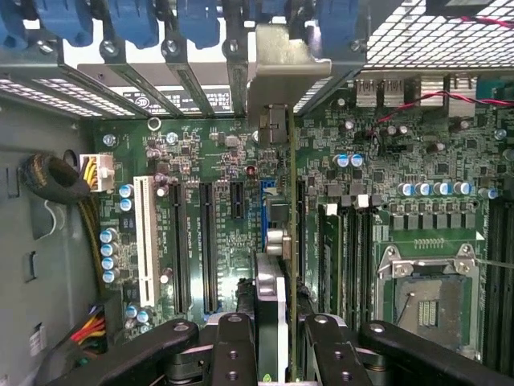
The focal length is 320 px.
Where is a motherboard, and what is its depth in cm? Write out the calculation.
Location: (397, 193)
Edge pixels: (100, 201), (500, 226)
Span in pixels = sqrt((500 - 100)**2 + (226 - 201)**2) = 401 px
Physical span ~ 28.1 cm
Distance from the camera = focal length * physical span / span in pixels = 320 * 28.1 / 401 = 22.4 cm
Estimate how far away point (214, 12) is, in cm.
9.4
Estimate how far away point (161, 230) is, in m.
0.21
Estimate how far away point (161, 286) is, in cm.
21.7
